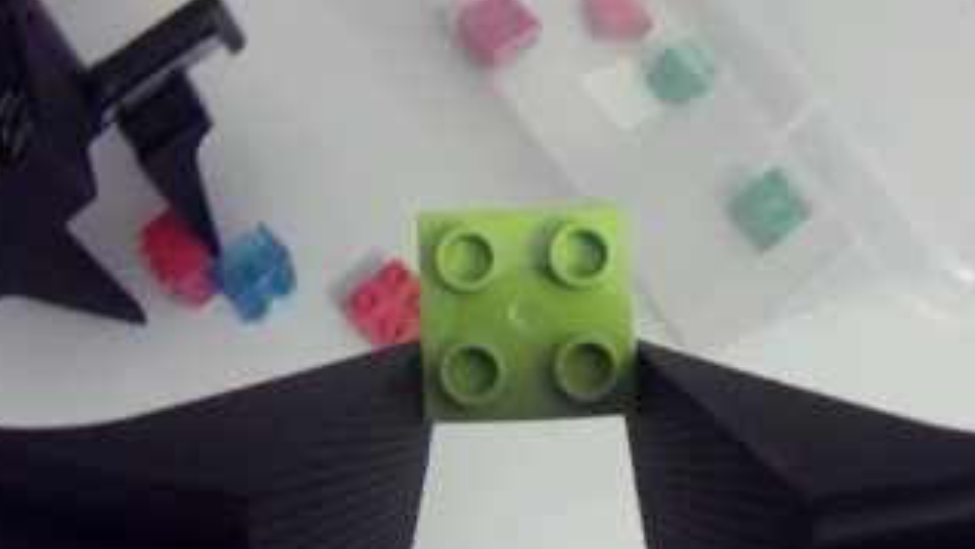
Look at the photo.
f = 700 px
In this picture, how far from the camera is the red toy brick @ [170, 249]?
25 cm.
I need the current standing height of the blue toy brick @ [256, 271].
3 cm.
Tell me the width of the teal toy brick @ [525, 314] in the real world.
3 cm.
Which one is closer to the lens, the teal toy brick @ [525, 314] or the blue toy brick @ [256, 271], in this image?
The teal toy brick.
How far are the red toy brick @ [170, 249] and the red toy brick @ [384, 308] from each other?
9 cm.
